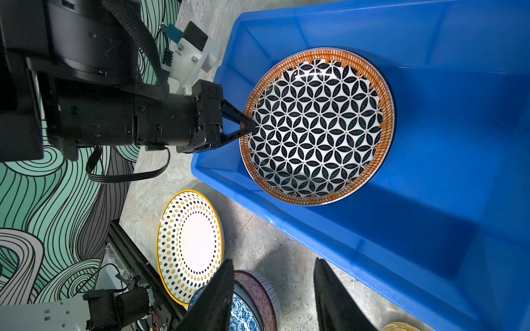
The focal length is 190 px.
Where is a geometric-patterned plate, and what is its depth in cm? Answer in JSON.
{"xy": [321, 107], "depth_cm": 26.7}
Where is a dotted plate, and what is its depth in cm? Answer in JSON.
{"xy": [190, 230], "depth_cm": 41.0}
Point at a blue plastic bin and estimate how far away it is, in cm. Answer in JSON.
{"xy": [433, 243], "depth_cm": 20.8}
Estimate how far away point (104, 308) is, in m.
0.368
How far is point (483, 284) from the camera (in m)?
0.155
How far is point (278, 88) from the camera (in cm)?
29.4
